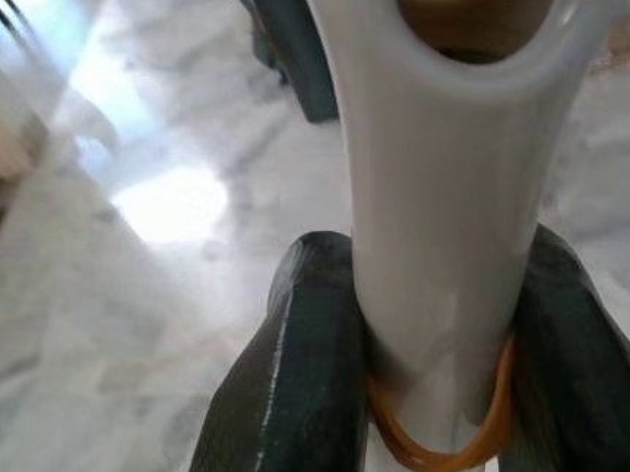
**How far is point <417, 411> to point <431, 385>, in m? Digits only.**
0.005

**What's the camera depth reading for point <464, 421>, in m? Digits only.**
0.078

**Does the gap between the lens and point <531, 199> exceed 0.03 meters? Write 1 for yes and 0 for no.**
1

**How far does point <417, 411> lie from the point of view of this shot, in m? Digits only.**
0.076

**What's the depth to point <377, 310>, in m? Digits only.**
0.072

**Based on this photo, what's the distance between point <464, 421> and point <377, 310>, in m? Digits only.**
0.021

**please estimate depth for point <434, 439>
(Unit: m) Digits only.**
0.077

